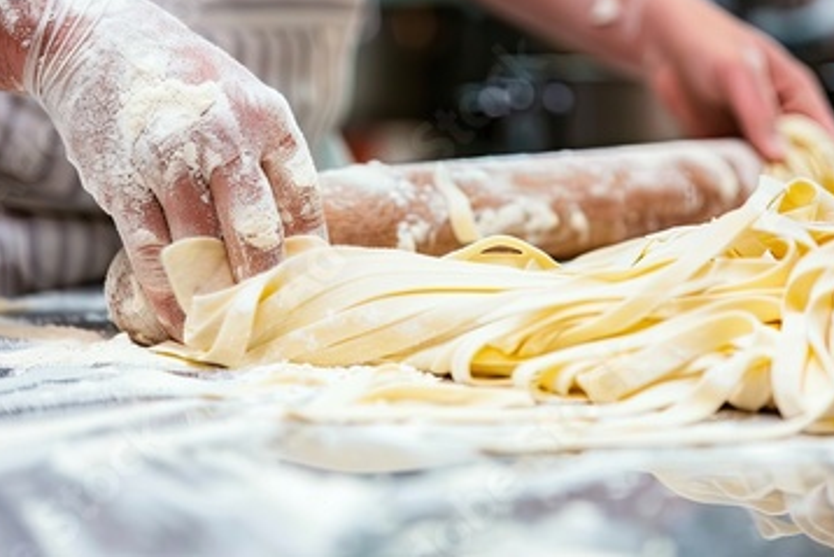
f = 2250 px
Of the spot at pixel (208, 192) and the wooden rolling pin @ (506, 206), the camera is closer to the spot at pixel (208, 192).
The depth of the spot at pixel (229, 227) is 101.6 cm.
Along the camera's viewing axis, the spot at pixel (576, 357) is 99.7 cm out.
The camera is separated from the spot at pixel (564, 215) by 124.1 cm.
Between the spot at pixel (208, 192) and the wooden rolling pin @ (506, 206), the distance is 24.6 cm.
